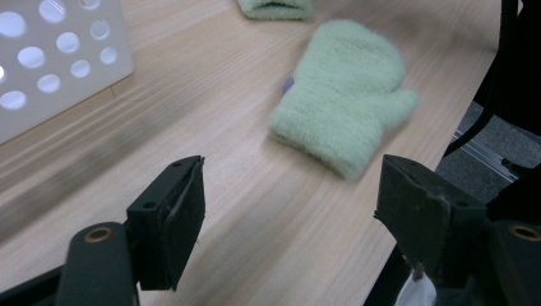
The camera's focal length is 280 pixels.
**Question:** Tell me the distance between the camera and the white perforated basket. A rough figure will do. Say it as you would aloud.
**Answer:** Twelve centimetres

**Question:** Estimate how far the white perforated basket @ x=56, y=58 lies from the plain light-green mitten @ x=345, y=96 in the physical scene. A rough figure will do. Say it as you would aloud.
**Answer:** Fourteen centimetres

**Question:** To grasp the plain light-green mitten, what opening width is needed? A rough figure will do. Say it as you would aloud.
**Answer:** Seven centimetres

